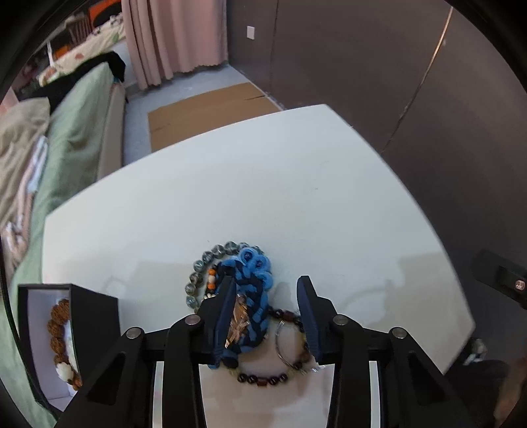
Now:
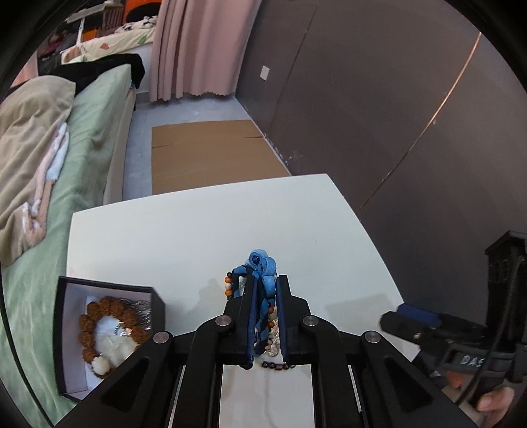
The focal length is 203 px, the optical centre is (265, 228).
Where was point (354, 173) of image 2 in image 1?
[368, 112]
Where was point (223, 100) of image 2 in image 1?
[217, 70]
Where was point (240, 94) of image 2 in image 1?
[233, 60]
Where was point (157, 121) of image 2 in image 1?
[151, 106]
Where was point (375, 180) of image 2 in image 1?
[393, 116]
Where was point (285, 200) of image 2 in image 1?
[266, 140]
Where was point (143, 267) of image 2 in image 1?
[97, 258]
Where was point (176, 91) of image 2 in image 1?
[164, 73]
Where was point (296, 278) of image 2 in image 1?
[286, 245]
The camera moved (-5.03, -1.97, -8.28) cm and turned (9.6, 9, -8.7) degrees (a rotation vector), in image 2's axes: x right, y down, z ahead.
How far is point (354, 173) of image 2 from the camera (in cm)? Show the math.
In image 1: (368, 112)
Lens distortion: too large to triangulate
Depth by eye ~ 68.8 cm
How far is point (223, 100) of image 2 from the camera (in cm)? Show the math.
In image 1: (217, 70)
Lens distortion: too large to triangulate
Depth by eye ~ 139.3 cm
